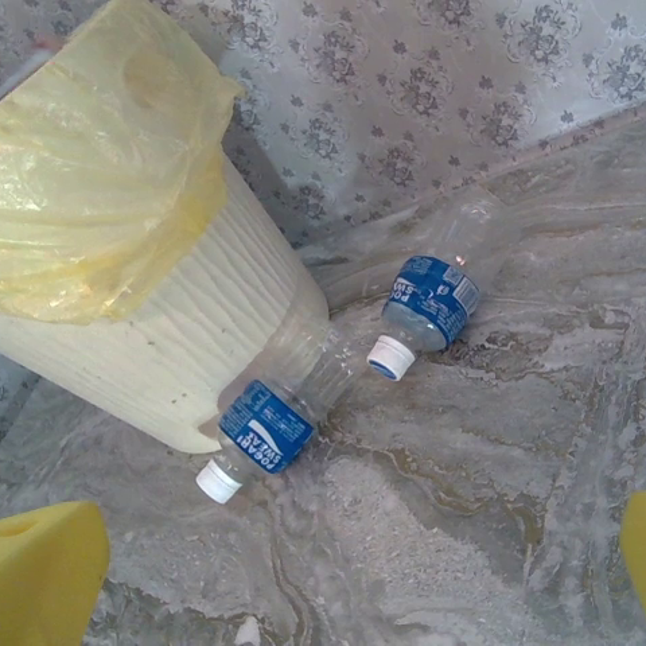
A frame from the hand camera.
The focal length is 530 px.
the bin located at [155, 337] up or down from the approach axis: down
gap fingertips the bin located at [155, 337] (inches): 12.3
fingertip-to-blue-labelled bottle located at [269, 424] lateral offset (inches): left: 2.6
